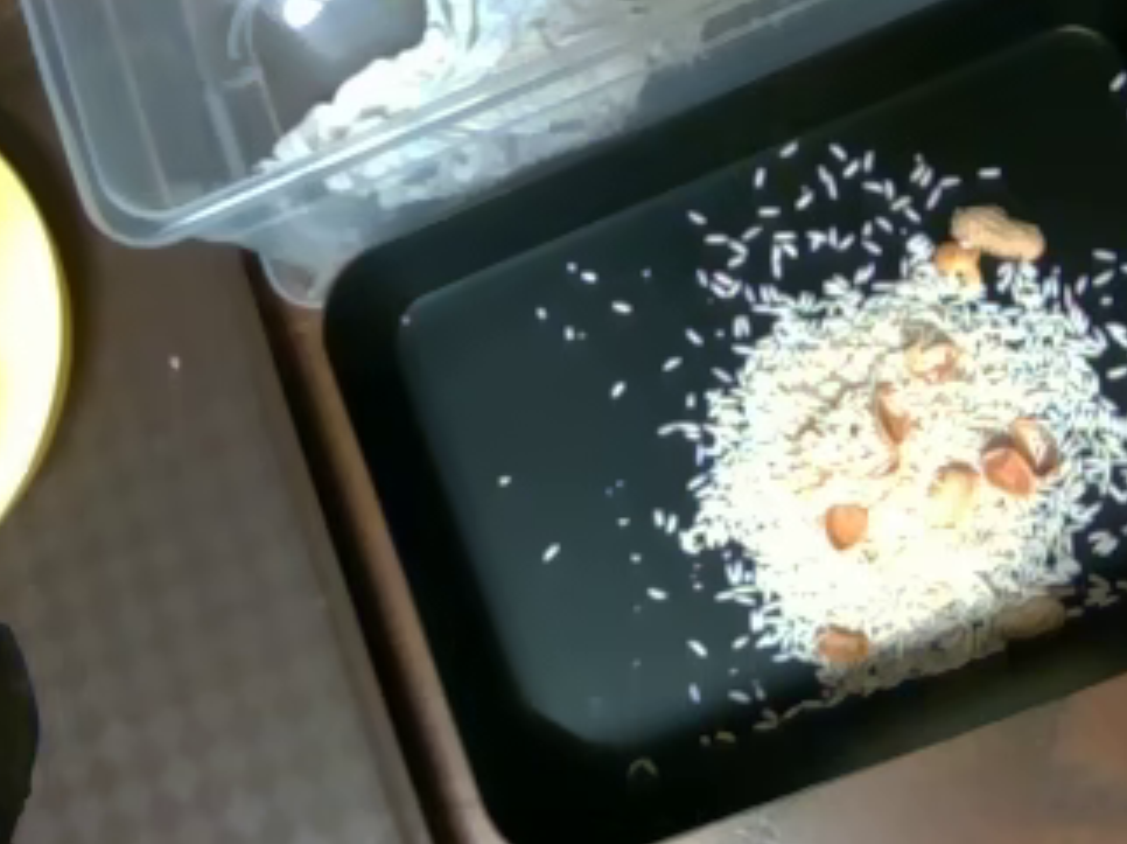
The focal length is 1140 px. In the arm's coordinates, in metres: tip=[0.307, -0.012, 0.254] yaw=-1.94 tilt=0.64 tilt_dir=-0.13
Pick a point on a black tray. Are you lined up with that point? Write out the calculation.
Black tray: at (1058, 78)
Going straight down, the gripper lands at: (729, 585)
Error right in the image ~ 0.105 m
Error up in the image ~ 0.158 m
Image right, in the arm's axes = (cos(yaw), sin(yaw)) = (cos(-1.94), sin(-1.94)) = (-0.361, -0.933)
Image up, in the arm's axes = (-sin(yaw), cos(yaw)) = (0.933, -0.361)
Move = error right * image right + error up * image up = 0.105 * (-0.361, -0.933) + 0.158 * (0.933, -0.361) = (0.110, -0.155) m
New position = tip + move = (0.307, -0.012) + (0.110, -0.155) = (0.417, -0.167) m
Distance to move = sqrt(0.110**2 + (-0.155)**2) = 0.190 m
Lined up (within 0.02 m)? 0.190 >= 0.02, so no
